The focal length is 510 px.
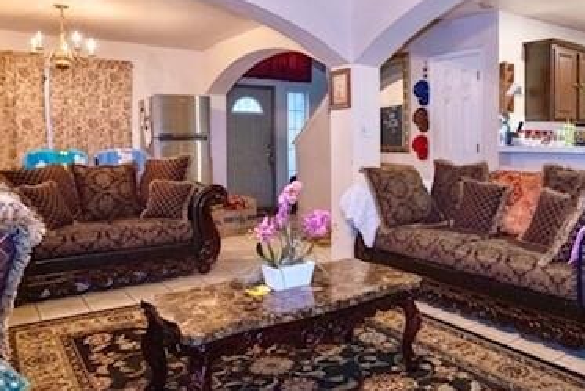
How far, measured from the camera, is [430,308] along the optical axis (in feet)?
11.4

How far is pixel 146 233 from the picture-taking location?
4403mm

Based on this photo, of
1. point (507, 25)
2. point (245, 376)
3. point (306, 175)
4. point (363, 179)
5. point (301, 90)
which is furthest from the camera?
point (301, 90)

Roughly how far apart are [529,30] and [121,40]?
531 centimetres

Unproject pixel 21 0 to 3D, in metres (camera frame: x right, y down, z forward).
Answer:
(-2.56, -1.88, 5.13)

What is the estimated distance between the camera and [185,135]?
7169mm

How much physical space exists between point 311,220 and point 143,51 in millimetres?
5859

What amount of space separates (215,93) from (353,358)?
5775 millimetres

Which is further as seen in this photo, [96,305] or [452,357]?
[96,305]

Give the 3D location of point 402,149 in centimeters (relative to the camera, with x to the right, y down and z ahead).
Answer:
(137, -57, 616)

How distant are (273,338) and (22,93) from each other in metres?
5.80

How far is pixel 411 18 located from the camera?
401 centimetres

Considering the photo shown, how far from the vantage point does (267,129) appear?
8.97 meters

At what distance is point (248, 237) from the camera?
243 inches

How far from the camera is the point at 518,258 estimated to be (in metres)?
2.87

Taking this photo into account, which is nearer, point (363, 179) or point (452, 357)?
point (452, 357)

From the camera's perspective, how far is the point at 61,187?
462 cm

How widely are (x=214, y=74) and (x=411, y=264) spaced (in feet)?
16.0

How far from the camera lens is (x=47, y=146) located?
6.87 m

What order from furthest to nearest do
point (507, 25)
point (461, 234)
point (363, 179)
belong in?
point (507, 25) → point (363, 179) → point (461, 234)

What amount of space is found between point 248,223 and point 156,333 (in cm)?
417

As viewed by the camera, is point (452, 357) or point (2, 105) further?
point (2, 105)

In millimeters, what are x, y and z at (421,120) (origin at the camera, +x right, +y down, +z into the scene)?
(1543, -900, 5863)
